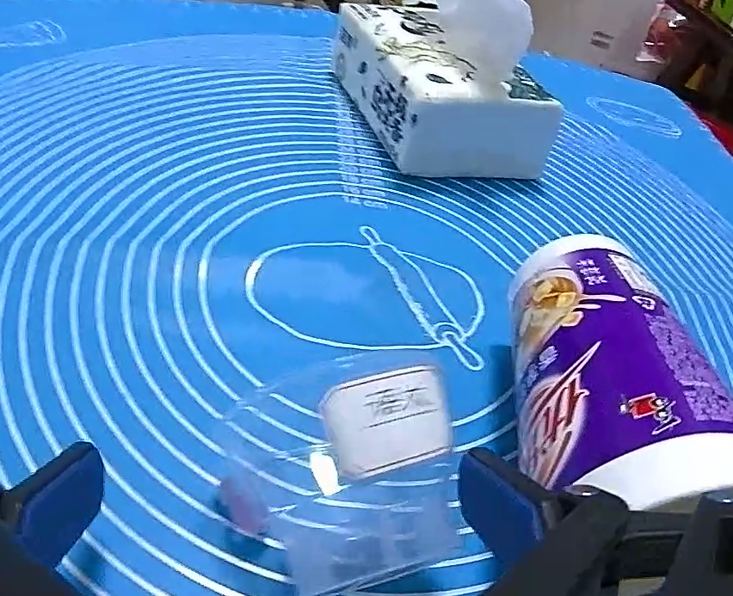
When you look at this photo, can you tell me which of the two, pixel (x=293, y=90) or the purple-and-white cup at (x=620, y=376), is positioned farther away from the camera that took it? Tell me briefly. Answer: Pixel (x=293, y=90) is the farther one.
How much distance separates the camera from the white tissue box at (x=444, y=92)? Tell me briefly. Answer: Maybe 29.8 cm.
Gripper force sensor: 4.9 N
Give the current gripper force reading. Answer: 4.9 N
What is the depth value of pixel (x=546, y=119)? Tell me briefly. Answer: It's about 32.2 cm away.
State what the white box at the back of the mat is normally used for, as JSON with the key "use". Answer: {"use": "dispensing tissues"}
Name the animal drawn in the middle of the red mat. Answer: The mat is blue, and the drawing in its middle shows a rolling pin rather than an animal.
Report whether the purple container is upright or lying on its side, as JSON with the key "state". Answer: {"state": "lying on its side"}
